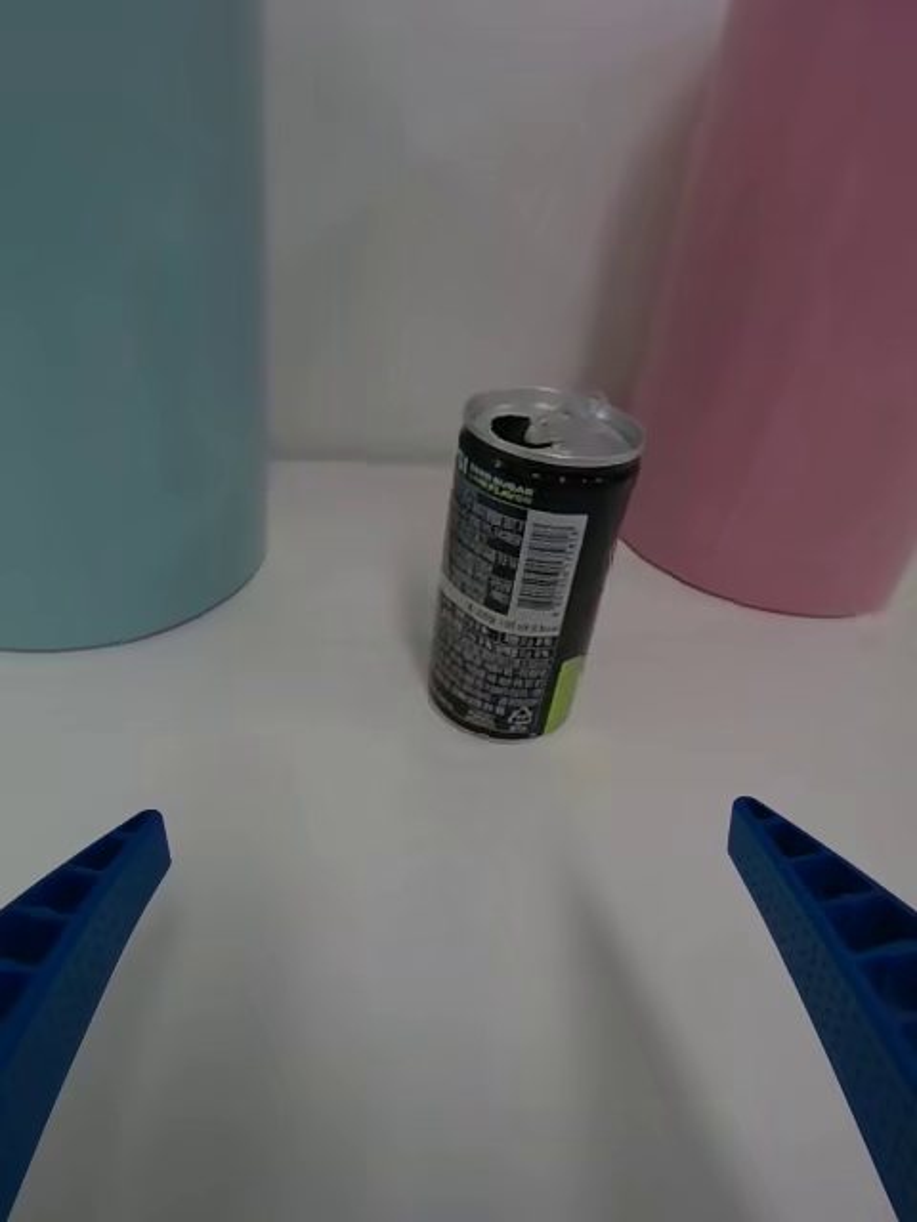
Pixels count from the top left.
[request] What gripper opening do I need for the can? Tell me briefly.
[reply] I'd say 0.049 meters.
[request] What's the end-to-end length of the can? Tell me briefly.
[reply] It's about 0.112 meters long.
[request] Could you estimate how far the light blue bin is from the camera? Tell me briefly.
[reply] About 0.217 meters from the camera.
